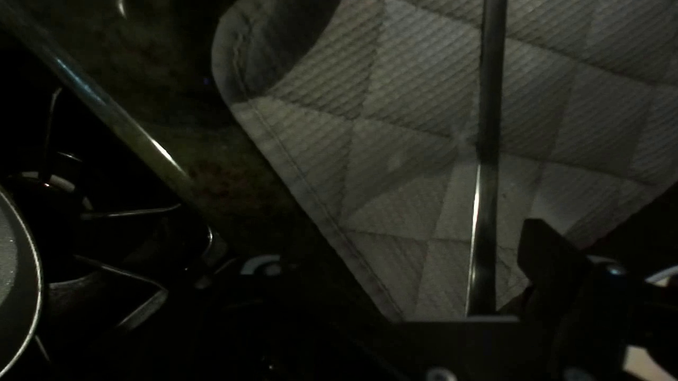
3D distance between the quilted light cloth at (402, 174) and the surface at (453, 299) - 7.8 centimetres.
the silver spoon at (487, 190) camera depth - 19.6 centimetres.
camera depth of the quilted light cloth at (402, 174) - 18.3 centimetres.
